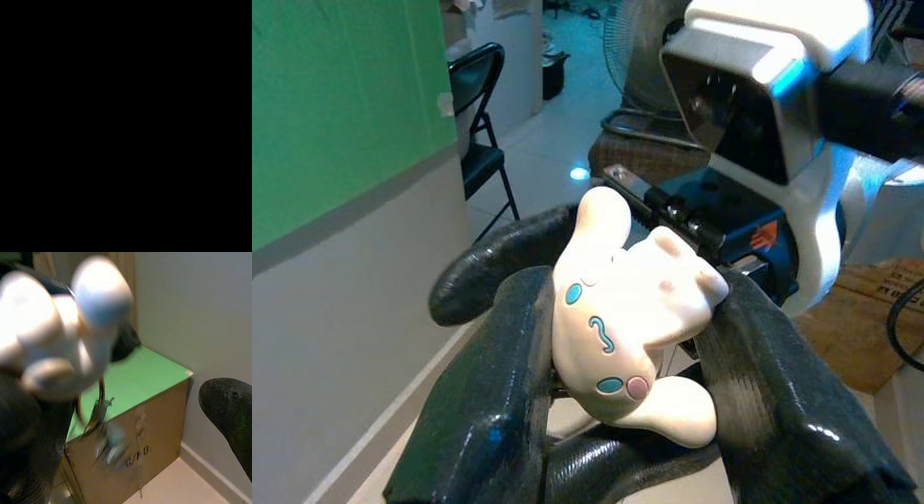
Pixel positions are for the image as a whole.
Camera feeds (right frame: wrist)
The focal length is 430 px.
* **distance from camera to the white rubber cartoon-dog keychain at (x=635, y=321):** 8.3 centimeters
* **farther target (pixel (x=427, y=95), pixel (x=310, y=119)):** Pixel (x=427, y=95)
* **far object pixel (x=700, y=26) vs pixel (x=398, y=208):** Pixel (x=398, y=208)
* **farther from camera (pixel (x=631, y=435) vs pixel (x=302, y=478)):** Pixel (x=302, y=478)
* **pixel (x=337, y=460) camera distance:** 81.5 centimeters
